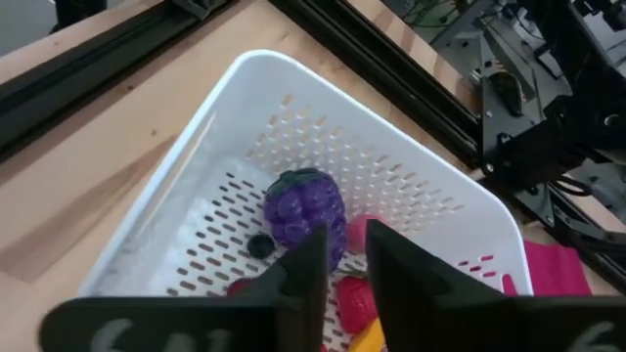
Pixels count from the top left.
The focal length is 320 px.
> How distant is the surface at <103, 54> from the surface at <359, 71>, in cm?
23.4 centimetres
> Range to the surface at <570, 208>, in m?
0.416 metres
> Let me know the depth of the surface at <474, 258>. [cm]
20.6 centimetres
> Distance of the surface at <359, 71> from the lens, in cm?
33.8 centimetres
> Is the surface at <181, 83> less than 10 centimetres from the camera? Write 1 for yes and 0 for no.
0
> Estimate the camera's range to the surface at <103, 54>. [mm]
183 millimetres
